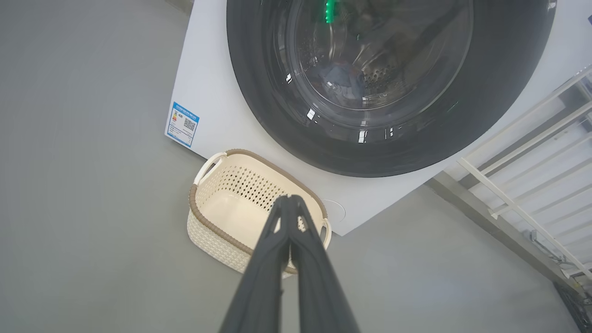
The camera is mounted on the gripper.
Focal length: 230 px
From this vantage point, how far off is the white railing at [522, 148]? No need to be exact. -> Roughly 123 centimeters.
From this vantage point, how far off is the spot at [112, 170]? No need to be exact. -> Roughly 46 centimeters.
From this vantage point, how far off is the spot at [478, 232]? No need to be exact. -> Roughly 135 centimeters.
